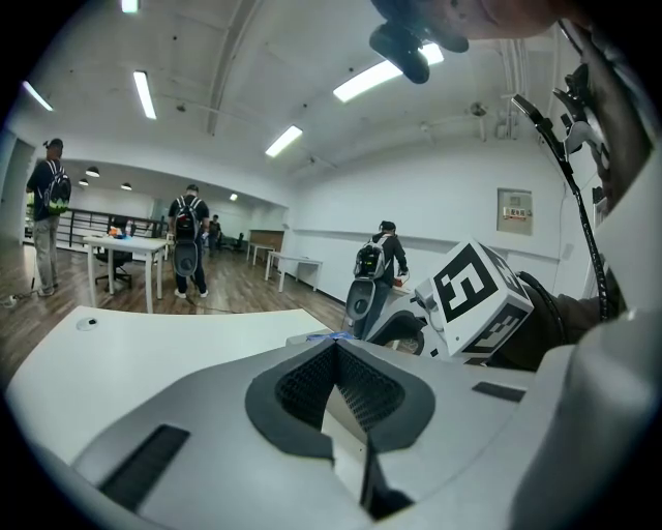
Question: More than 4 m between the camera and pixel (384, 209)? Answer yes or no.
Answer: no

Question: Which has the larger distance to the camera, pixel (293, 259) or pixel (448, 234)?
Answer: pixel (293, 259)

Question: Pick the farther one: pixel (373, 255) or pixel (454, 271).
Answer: pixel (373, 255)

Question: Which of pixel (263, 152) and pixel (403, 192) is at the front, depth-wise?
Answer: pixel (403, 192)

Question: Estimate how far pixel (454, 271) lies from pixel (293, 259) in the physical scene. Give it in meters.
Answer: 3.05 m

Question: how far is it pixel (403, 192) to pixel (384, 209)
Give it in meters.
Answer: 0.42 m

